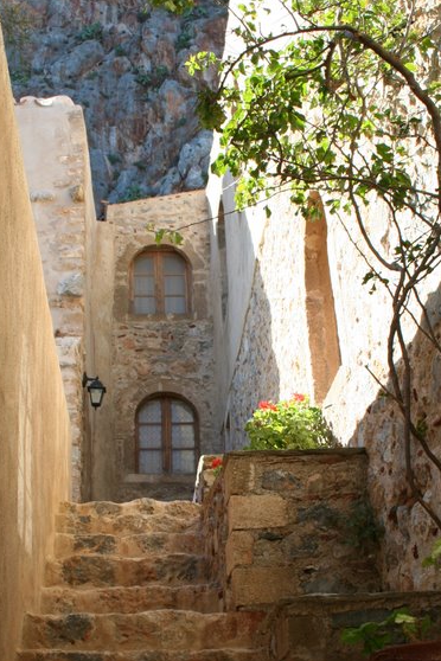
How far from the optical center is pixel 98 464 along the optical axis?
10.8 meters

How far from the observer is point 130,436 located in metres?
12.2

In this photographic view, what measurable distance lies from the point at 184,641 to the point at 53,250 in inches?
261

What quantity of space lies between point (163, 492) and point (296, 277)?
17.4 feet

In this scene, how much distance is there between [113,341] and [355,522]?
861cm

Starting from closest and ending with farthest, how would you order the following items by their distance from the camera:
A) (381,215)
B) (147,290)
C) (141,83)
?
1. (381,215)
2. (147,290)
3. (141,83)

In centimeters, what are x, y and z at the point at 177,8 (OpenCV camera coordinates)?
(-14, -103, 334)

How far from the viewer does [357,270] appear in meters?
5.17

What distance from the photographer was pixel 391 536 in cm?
424

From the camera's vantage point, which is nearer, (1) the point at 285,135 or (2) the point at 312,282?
(1) the point at 285,135

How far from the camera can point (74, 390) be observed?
8594 millimetres

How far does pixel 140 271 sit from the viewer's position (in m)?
13.5

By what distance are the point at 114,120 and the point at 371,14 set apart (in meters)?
17.9

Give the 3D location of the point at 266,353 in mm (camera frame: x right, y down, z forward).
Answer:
(398, 205, 8737)

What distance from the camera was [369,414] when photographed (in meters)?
4.76

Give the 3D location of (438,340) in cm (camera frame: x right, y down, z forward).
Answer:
(77, 4, 353)

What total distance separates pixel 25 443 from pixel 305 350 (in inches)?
132

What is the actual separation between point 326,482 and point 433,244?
68.3 inches

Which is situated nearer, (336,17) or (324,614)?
(324,614)

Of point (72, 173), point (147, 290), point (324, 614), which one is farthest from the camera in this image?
point (147, 290)

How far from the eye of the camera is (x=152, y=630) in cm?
392

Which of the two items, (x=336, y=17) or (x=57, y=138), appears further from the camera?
(x=57, y=138)

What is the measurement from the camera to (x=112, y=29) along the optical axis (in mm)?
22536
